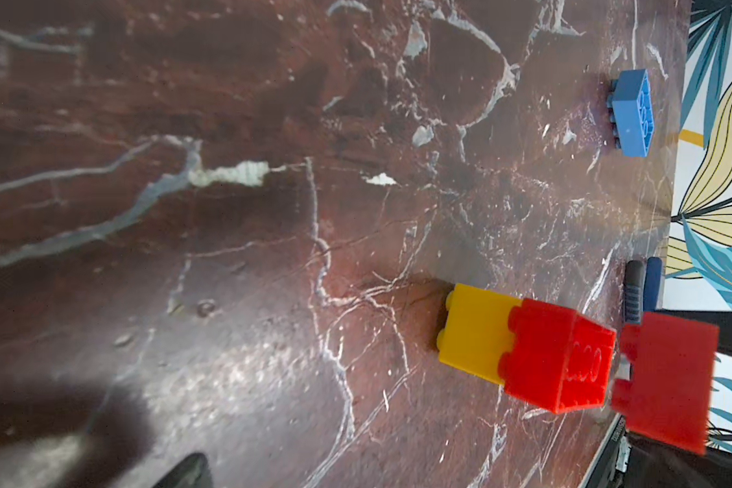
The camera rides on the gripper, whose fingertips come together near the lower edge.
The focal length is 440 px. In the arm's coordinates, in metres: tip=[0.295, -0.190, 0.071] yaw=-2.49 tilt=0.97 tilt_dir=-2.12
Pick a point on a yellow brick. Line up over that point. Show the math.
Yellow brick: at (477, 338)
Where the gripper would land: (275, 388)
Offset right in the image ≈ 0.078 m
Offset up in the image ≈ -0.007 m, after correcting for the viewing angle (in raw pixels, the point is above the landing spot)
Image right, in the arm's axes = (cos(yaw), sin(yaw)) = (cos(-2.49), sin(-2.49)) = (-0.795, -0.606)
Image up, in the arm's axes = (-sin(yaw), cos(yaw)) = (0.606, -0.795)
Move = offset right × image right + offset up × image up = 0.078 × (-0.795, -0.606) + (-0.007) × (0.606, -0.795) = (-0.066, -0.042) m
Target = tip + move = (0.295, -0.190) + (-0.066, -0.042) = (0.229, -0.232) m
Length of the move = √((-0.066)² + (-0.042)²) = 0.078 m
Lined up to begin with (within 0.02 m)? 0.078 ≥ 0.02, so no
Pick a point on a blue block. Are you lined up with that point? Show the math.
Blue block: at (629, 100)
Where the gripper would land: (275, 388)
Offset right in the image ≈ 0.302 m
Offset up in the image ≈ 0.098 m
Image right, in the arm's axes = (cos(yaw), sin(yaw)) = (cos(-2.49), sin(-2.49)) = (-0.795, -0.606)
Image up, in the arm's axes = (-sin(yaw), cos(yaw)) = (0.606, -0.795)
Move = offset right × image right + offset up × image up = 0.302 × (-0.795, -0.606) + 0.098 × (0.606, -0.795) = (-0.181, -0.261) m
Target = tip + move = (0.295, -0.190) + (-0.181, -0.261) = (0.114, -0.451) m
Length of the move = √((-0.181)² + (-0.261)²) = 0.318 m
Lined up (within 0.02 m)? 0.318 ≥ 0.02, so no
